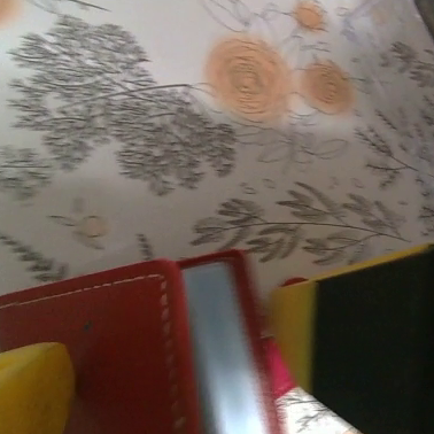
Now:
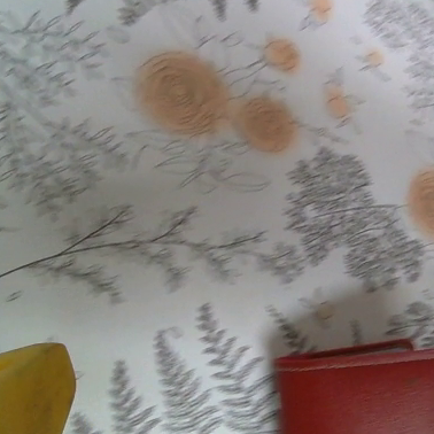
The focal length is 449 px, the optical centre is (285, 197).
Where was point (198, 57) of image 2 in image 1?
out of view
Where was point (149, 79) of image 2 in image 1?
out of view
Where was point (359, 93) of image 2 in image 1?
out of view
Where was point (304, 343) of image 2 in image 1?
[64, 274]
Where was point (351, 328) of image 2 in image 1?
[140, 244]
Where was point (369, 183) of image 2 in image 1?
[145, 58]
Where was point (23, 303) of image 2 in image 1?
out of view
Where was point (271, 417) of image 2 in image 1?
hidden
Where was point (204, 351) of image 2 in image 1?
out of view
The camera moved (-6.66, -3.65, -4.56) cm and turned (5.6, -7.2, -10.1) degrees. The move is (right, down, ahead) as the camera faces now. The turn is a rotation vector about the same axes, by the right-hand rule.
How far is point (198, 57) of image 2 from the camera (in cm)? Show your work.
In image 1: out of view, so can't triangulate
Estimated depth ≈ 20.5 cm
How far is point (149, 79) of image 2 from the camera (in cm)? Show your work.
In image 1: out of view, so can't triangulate
Estimated depth ≈ 19.3 cm
